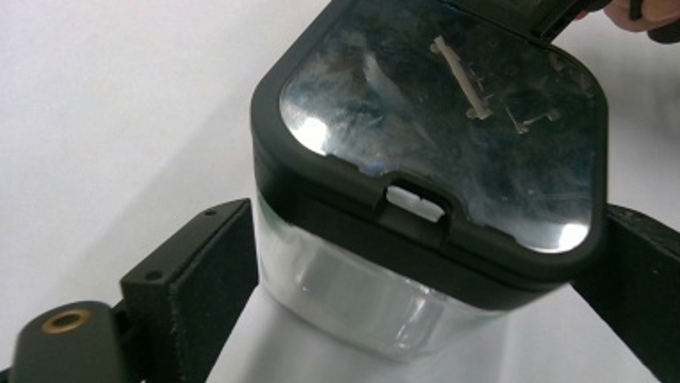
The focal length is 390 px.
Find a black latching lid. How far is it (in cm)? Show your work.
Location: (429, 120)
Endpoints: (274, 67), (602, 216)
Size in pixels = √((602 − 274)² + (216 − 67)²) = 360 px
Real size ≈ 7.3 cm
Depth = focal length × real size / size in pixels = 390 × 7.3 / 360 = 7.9 cm
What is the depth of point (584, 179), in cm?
8.4
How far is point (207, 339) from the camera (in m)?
0.08
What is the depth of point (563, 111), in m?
0.10
